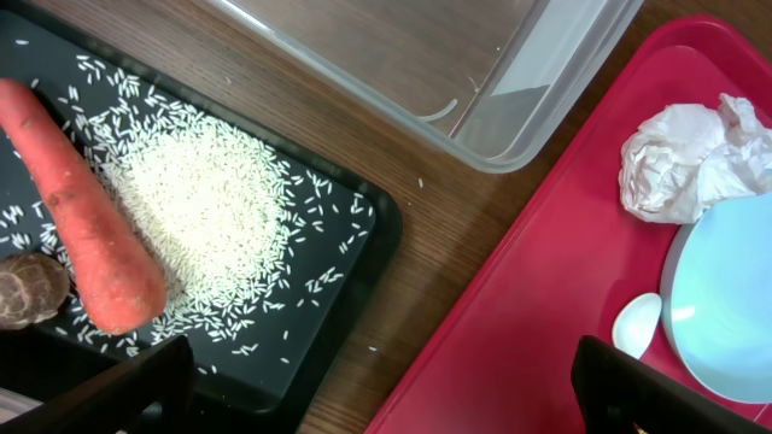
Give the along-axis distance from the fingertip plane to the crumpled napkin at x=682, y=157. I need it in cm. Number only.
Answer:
16.7
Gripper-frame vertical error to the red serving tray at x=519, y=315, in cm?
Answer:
down 11.3
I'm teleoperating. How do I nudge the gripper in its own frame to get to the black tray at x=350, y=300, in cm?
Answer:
left 2.3; down 9.1; forward 13.8
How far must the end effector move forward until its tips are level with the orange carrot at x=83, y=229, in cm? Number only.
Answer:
11.0
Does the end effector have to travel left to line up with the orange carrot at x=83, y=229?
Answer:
Yep.
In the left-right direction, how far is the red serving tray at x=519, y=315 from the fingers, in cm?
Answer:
right 9.6
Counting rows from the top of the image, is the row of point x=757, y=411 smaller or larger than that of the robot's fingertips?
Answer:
Larger.
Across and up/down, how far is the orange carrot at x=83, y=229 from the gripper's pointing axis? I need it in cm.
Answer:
left 15.9; down 2.3
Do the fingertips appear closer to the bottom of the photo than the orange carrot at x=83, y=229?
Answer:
Yep.
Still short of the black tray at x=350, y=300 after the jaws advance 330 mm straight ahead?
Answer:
Nope.
